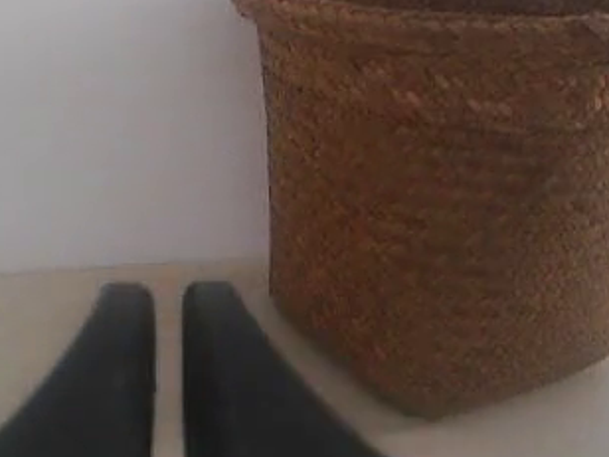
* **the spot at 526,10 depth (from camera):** 675 millimetres
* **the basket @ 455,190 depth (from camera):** 502 millimetres
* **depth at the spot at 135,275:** 688 millimetres
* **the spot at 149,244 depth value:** 700 millimetres
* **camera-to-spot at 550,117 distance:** 485 millimetres
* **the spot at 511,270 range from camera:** 528 millimetres
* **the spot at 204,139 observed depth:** 677 millimetres
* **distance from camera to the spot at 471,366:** 552 millimetres
